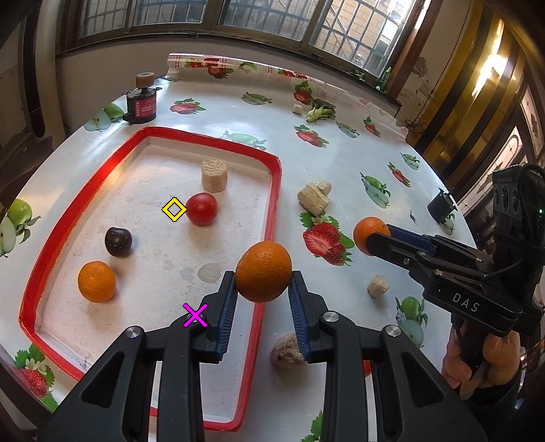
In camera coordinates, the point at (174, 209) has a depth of 0.213 meters.
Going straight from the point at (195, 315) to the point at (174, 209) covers 0.161 meters.
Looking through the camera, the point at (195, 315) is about 0.076 meters away.
